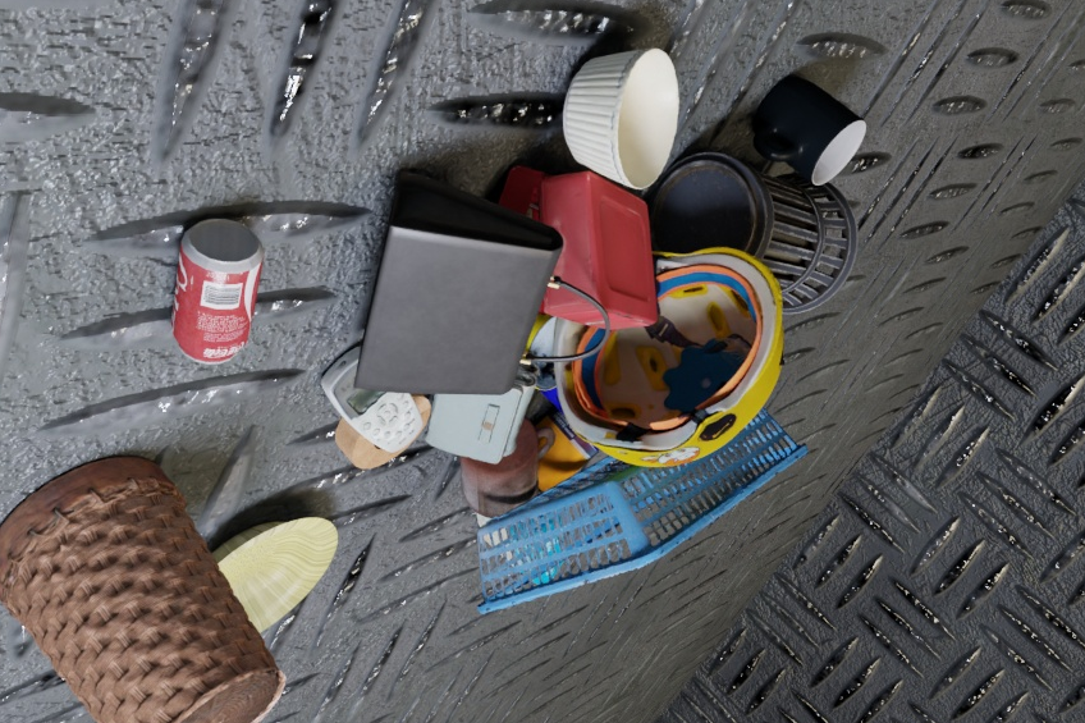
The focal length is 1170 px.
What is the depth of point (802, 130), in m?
1.226
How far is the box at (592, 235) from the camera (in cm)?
105.6
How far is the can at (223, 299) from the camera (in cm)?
81.2
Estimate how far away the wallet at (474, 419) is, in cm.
117.0
